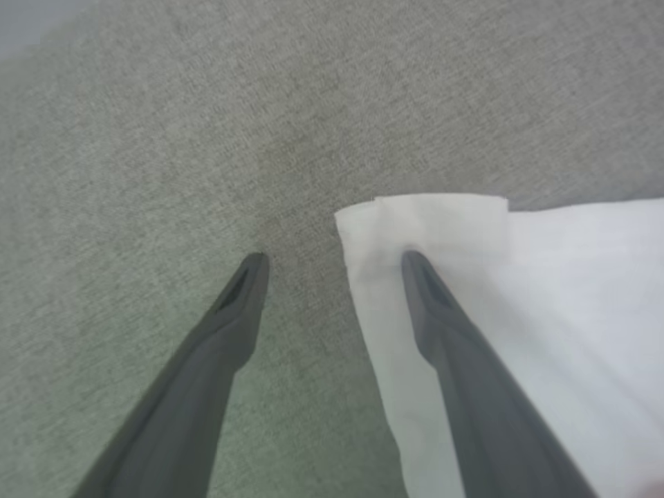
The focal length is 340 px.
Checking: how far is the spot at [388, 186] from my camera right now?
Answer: 109 millimeters
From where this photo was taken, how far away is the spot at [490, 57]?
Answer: 111 millimeters
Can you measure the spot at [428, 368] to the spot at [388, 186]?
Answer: 58 millimeters
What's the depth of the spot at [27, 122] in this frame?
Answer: 122 millimeters
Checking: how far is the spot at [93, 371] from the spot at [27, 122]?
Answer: 92 millimeters
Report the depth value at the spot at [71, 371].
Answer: 112 millimeters
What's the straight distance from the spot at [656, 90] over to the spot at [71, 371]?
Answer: 220 millimeters
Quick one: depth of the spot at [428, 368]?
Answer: 104 millimeters
